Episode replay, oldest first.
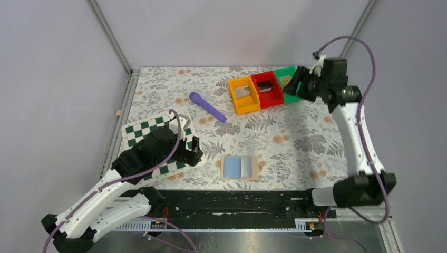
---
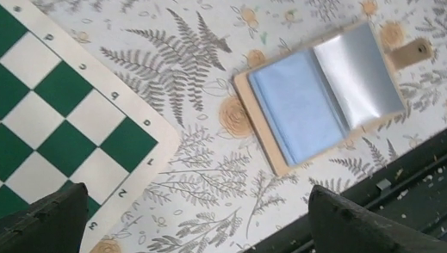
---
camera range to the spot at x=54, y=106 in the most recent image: 12.2 inches
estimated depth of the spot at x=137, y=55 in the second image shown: 13.2 inches
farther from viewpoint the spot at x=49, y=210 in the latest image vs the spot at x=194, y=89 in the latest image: the spot at x=194, y=89 in the latest image
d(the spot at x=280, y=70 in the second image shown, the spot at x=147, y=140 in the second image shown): 5.5 inches
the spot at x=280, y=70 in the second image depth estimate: 13.9 inches
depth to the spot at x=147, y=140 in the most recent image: 12.9 inches
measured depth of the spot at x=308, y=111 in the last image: 14.1 inches
